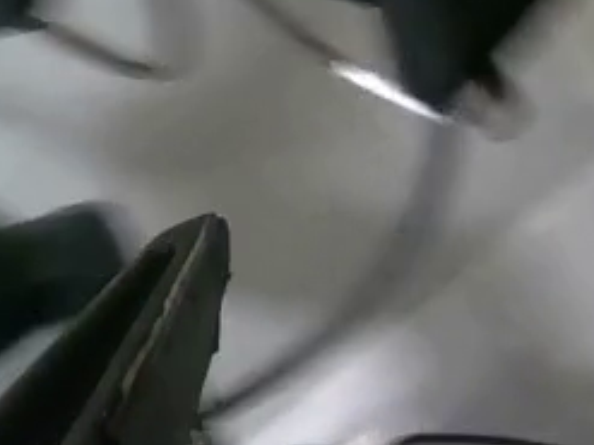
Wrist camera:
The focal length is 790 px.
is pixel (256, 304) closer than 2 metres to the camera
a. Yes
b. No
a
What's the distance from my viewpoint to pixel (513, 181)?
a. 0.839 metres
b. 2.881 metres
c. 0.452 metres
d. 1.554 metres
a
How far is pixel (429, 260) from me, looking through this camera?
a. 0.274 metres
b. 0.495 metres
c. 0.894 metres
c
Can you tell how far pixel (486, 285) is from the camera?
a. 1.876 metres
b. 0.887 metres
b
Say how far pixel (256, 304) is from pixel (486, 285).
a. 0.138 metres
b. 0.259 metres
b
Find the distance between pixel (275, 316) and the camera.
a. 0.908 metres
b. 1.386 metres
a
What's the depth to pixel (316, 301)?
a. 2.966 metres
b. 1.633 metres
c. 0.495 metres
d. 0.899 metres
d
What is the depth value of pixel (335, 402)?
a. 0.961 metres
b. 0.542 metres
a
